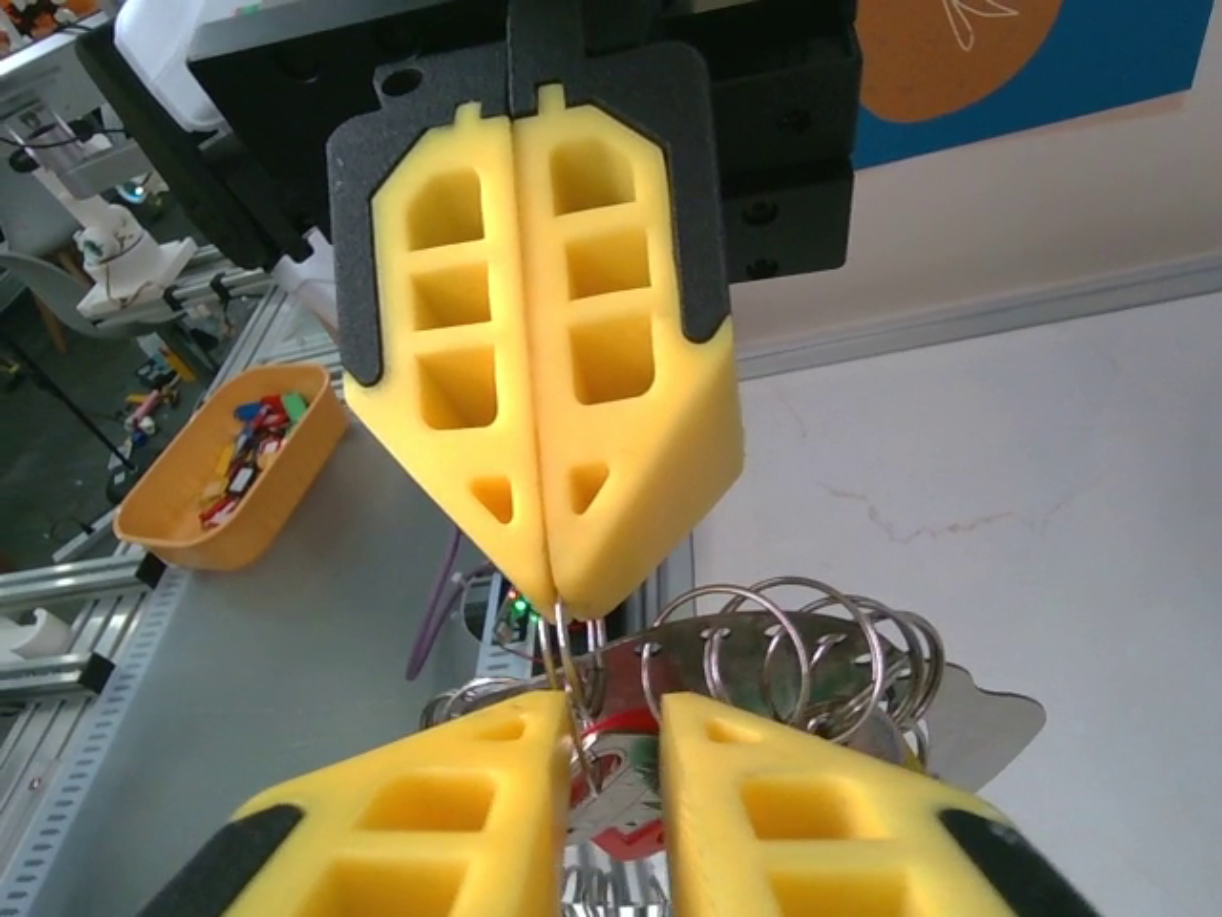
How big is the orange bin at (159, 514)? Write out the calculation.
Actual size ≈ 25.1 cm
Edge pixels: (167, 561), (318, 366)
Size in the image = √((318 − 167)² + (561 − 366)²) = 247 px
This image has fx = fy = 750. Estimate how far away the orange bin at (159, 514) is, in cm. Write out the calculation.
Depth = focal length × actual size ÷ size in the image = 750 × 25.1 ÷ 247 = 76.2 cm
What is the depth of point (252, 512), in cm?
70.6
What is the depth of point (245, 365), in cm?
101.3
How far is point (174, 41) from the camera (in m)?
0.311
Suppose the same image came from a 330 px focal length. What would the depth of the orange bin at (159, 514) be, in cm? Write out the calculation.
Depth = focal length × actual size ÷ size in the image = 330 × 25.1 ÷ 247 = 33.5 cm
